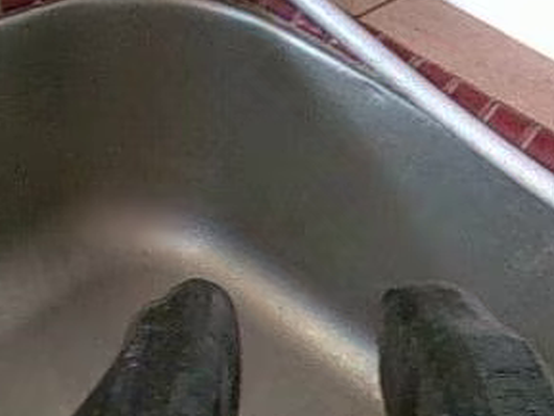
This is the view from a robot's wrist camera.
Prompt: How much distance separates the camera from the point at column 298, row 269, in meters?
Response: 0.386 meters.

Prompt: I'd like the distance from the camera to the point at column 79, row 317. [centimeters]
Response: 37.2 centimeters.

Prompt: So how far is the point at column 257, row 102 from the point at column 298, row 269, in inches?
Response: 3.4 inches.

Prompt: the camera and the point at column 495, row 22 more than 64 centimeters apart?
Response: No.

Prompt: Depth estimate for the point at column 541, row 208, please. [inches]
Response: 12.0 inches.

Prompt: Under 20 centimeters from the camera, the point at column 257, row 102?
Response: No.

